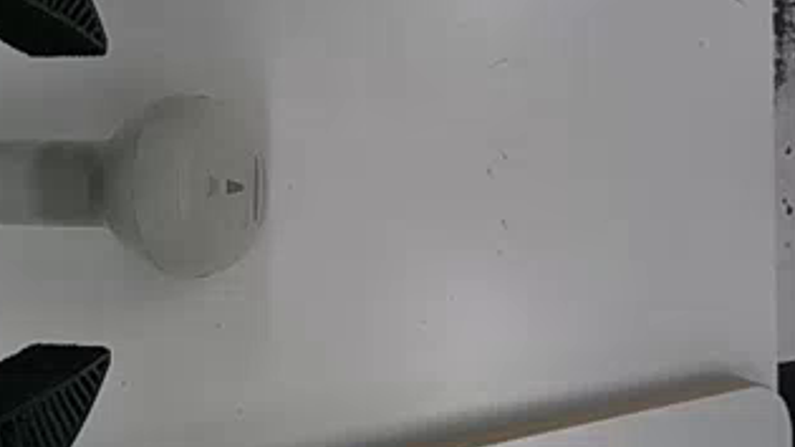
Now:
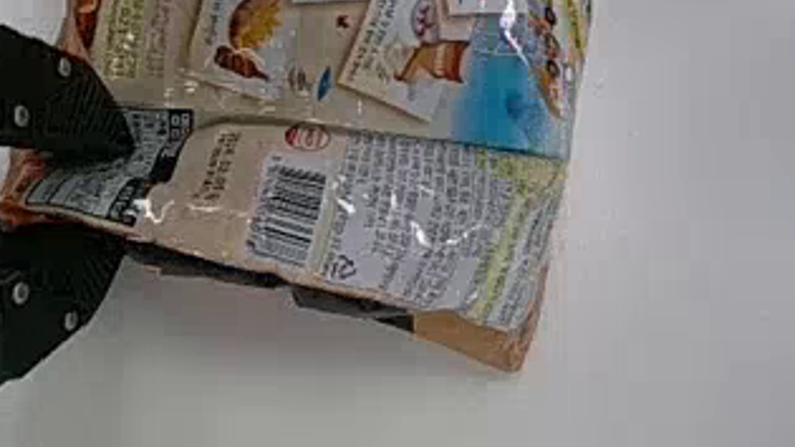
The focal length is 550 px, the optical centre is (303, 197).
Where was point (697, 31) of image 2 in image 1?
out of view
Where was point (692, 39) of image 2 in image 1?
out of view
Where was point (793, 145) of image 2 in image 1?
out of view
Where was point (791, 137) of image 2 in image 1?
out of view
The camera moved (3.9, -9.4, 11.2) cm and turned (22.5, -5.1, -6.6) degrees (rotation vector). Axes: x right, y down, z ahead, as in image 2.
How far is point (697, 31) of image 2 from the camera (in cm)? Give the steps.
Same point in image 1: out of view, so can't triangulate
Depth ~ 31.1 cm
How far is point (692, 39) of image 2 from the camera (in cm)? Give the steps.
Same point in image 1: out of view, so can't triangulate
Depth ~ 30.9 cm
